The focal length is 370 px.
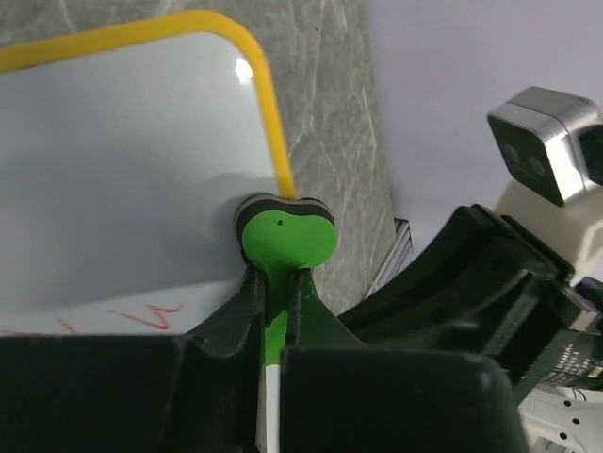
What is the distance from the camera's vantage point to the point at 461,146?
59.1cm

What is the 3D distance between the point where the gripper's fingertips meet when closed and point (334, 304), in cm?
41.1

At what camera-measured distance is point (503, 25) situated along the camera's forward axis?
0.46m

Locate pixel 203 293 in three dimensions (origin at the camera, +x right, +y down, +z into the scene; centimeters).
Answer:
(-4.0, 2.7, 15.2)

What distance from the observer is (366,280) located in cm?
63.2

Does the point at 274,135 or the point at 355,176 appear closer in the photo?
the point at 274,135

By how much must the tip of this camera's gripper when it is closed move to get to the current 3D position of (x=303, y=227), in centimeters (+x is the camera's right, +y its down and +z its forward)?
(0.7, -1.8, -2.1)

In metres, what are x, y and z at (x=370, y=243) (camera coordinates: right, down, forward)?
(0.119, 0.024, 0.623)

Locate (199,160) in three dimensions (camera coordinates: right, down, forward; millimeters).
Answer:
(-34, -23, 125)

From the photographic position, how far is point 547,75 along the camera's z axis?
0.47 m

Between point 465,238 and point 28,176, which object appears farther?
point 465,238

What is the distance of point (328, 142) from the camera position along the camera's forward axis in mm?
462

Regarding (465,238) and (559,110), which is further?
(465,238)

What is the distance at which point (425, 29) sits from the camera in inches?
19.92

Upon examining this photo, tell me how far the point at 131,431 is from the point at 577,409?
20.88 inches

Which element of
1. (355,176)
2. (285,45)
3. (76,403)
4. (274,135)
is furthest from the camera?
(355,176)

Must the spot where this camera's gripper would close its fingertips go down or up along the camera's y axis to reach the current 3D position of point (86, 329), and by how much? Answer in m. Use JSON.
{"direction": "down", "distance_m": 0.022}

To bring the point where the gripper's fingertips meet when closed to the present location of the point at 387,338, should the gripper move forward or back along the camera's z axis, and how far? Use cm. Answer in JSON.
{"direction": "forward", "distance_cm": 2.2}

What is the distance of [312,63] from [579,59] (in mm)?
326

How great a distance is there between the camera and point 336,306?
55.3 cm

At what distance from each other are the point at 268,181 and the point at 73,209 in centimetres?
6.7

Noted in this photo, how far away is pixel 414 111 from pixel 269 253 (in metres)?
0.54

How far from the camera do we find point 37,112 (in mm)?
106

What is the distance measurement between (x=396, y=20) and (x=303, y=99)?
0.23 m

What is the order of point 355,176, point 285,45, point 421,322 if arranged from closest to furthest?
point 421,322
point 285,45
point 355,176

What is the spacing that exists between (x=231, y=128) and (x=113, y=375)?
0.339 ft

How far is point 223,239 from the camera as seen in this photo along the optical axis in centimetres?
14.2
